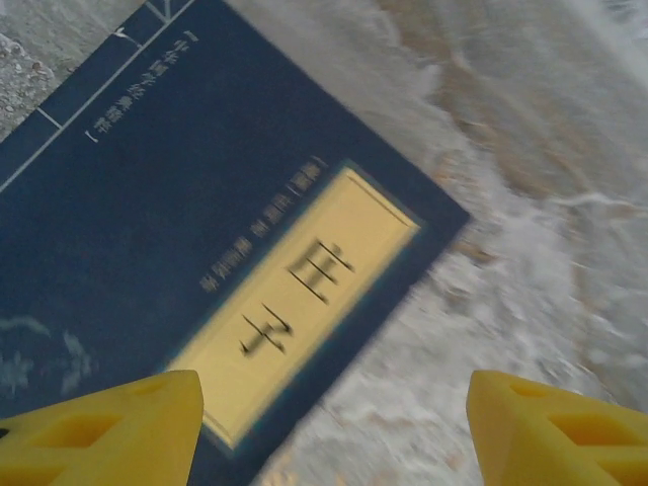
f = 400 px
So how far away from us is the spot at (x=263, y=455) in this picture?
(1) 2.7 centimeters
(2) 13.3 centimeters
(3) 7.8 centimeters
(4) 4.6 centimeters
2
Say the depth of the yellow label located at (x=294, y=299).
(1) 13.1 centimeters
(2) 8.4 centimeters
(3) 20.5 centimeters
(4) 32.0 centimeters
1
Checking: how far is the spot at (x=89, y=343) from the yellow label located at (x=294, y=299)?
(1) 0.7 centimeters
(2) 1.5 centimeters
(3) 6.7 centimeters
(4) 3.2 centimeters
3
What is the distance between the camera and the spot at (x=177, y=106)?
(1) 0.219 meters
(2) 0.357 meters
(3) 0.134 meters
3
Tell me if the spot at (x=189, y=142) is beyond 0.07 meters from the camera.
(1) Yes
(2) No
1
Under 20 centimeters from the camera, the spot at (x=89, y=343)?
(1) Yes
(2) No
1
